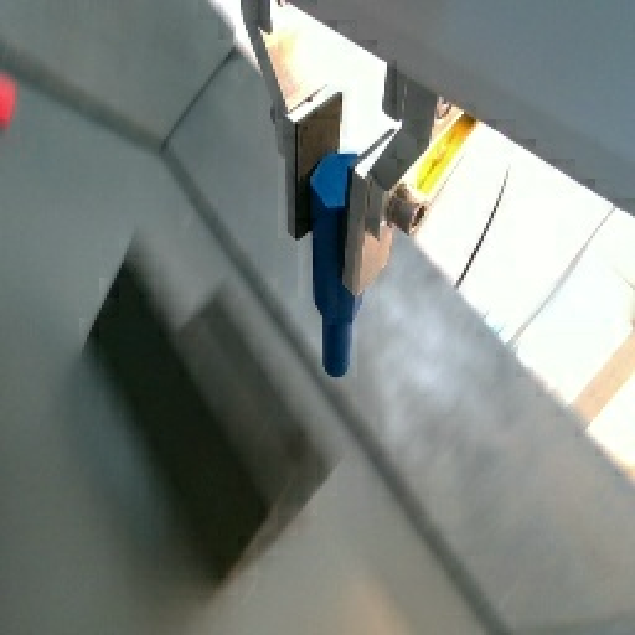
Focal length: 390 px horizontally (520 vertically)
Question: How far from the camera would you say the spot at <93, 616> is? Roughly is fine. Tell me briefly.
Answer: 0.13 meters or so.

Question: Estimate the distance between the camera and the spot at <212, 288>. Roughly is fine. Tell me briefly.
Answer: About 0.36 meters from the camera.

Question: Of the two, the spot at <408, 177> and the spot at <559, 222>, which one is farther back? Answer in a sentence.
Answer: The spot at <559, 222> is further.

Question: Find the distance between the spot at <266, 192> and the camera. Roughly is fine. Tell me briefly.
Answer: Roughly 0.50 meters.

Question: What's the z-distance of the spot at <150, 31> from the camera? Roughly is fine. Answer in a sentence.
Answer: That's 0.48 meters.

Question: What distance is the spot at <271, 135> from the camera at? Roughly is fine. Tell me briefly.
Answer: Roughly 0.54 meters from the viewpoint.

